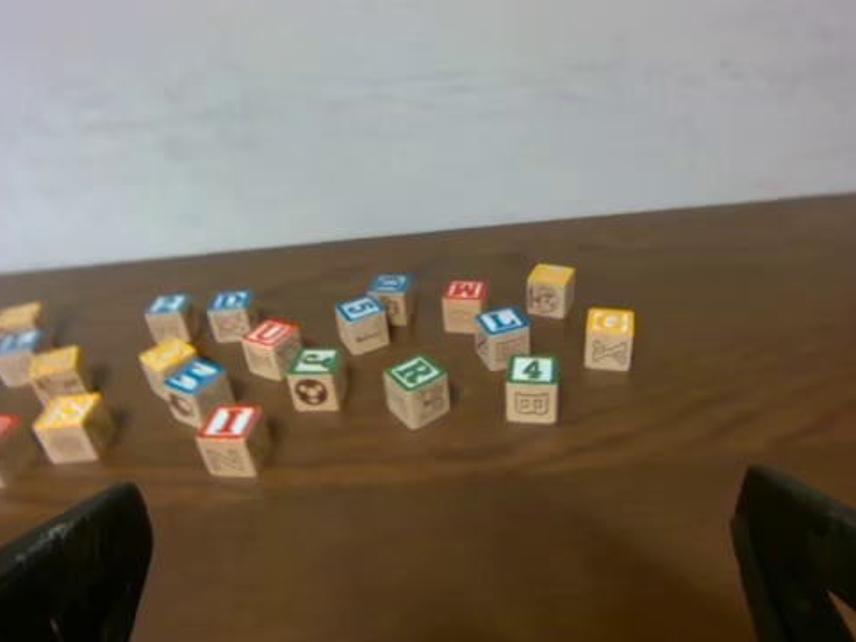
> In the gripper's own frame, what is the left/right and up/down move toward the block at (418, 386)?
left by 0.008 m / down by 0.110 m
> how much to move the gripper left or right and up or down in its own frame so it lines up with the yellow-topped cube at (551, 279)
right by 0.093 m / down by 0.088 m
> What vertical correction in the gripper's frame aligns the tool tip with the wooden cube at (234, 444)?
down by 0.127 m
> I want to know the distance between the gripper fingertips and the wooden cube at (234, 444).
0.256 m
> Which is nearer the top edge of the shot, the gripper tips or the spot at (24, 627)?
the gripper tips
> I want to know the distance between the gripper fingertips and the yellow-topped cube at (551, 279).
0.374 m
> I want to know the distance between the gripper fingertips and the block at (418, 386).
0.253 m
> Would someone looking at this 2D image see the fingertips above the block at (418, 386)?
no
